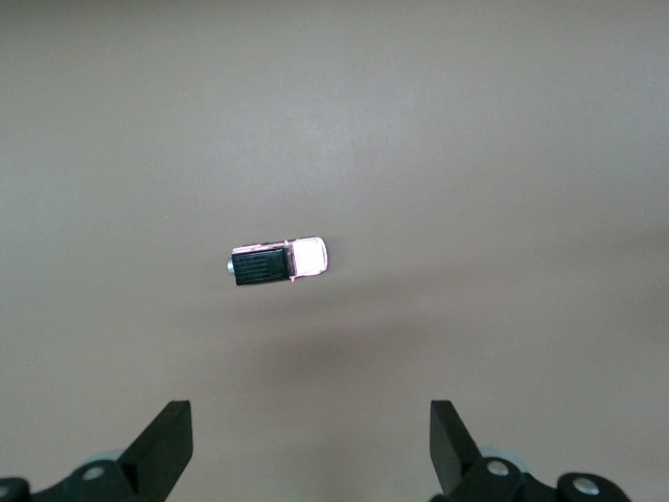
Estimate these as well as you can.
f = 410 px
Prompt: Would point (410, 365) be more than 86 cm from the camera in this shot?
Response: no

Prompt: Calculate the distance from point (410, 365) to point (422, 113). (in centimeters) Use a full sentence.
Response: Point (410, 365) and point (422, 113) sit about 35.6 cm from each other.

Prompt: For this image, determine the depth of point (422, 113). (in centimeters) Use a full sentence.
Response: The z-distance from the camera to point (422, 113) is 54.3 cm.

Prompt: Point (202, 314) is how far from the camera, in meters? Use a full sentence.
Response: From the viewpoint of this photo, point (202, 314) is 0.581 m away.

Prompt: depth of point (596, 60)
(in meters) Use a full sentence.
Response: The camera sees point (596, 60) at a depth of 0.535 m.

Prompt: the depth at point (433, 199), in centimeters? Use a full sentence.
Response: Point (433, 199) sits 56.0 cm from the camera.

